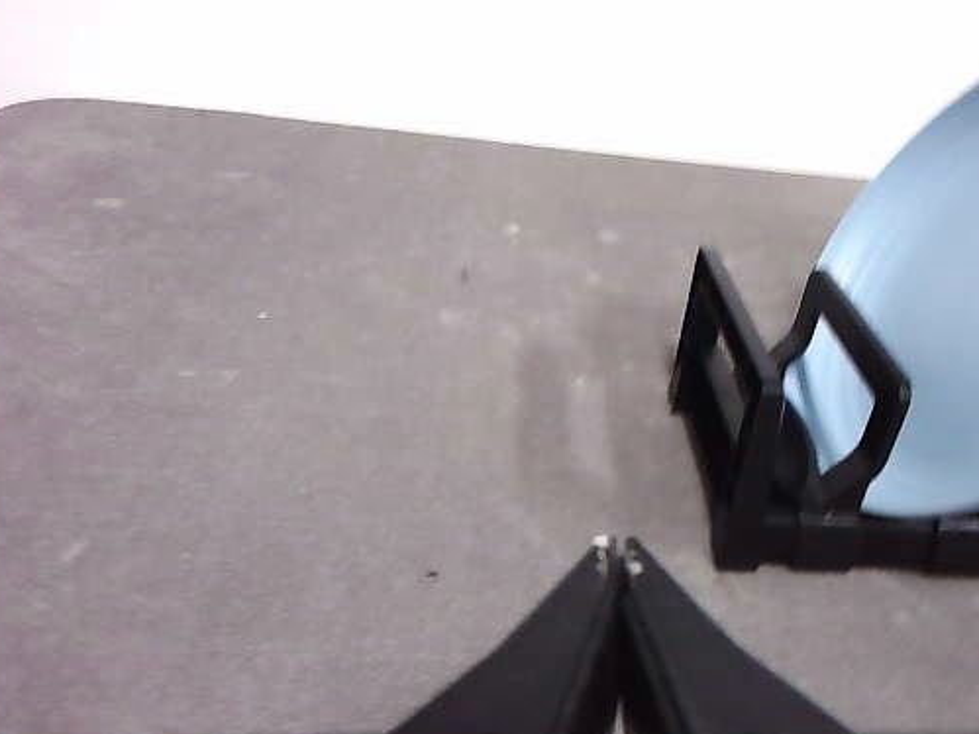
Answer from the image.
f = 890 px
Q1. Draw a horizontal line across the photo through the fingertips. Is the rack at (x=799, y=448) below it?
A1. No

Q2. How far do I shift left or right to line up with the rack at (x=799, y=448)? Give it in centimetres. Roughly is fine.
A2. Right: 7 centimetres

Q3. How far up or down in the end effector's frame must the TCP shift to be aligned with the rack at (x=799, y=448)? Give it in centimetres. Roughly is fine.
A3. Down: 8 centimetres

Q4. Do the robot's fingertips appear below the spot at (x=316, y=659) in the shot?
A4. No

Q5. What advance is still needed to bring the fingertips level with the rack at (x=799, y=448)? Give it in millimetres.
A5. 213 millimetres

